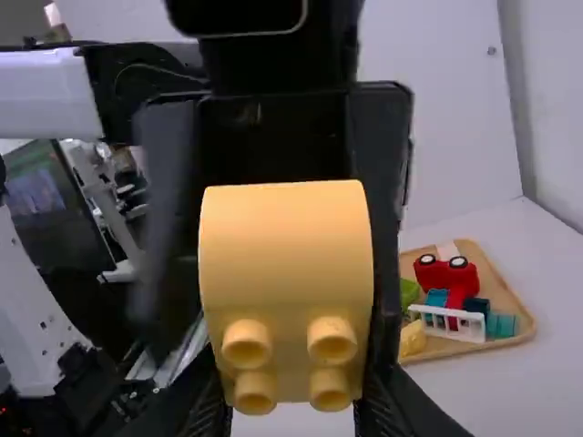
Current distance from fingertips to the yellow plastic block at <286, 248> (meters)? A rough figure will do. Reply in plain English. Distance from the fingertips to the yellow plastic block at <286, 248>: 0.04 m.
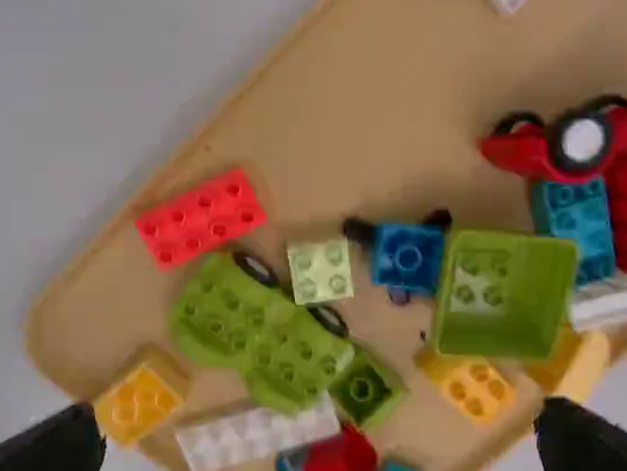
Current distance from fingertips to the yellow brick at <139, 404> (meters)? A rough figure will do. Reply in plain English. Distance from the fingertips to the yellow brick at <139, 404>: 0.20 m.
